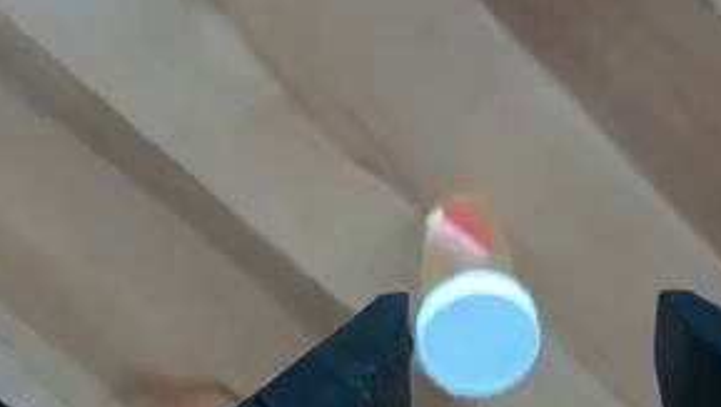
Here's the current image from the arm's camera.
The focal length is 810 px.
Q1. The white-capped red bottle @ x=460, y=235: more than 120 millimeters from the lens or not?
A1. Yes

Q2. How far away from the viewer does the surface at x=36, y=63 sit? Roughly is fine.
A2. 216 millimeters

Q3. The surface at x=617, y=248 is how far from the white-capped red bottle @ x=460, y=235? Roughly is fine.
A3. 51 millimeters

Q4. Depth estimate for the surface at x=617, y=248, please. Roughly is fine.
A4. 228 millimeters

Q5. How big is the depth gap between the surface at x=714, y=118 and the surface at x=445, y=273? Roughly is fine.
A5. 30 millimeters

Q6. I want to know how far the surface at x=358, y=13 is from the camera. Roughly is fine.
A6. 207 millimeters

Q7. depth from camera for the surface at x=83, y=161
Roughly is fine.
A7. 225 millimeters

